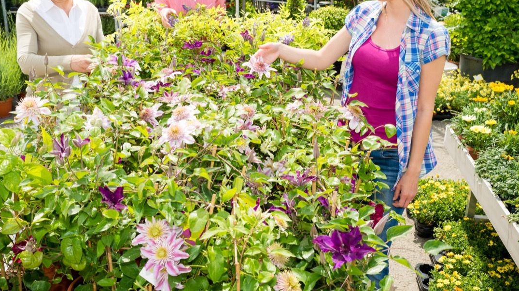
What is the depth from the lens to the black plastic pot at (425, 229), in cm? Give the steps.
Opposite edges: (414, 225), (434, 225)
True size parallel to the image plane: about 13.7 cm
Size in pixels = 434 - 414 = 20 px
Focal length: about 490 px
Depth = focal length * true size / size in pixels = 490 * 13.7 / 20 = 335.6 cm
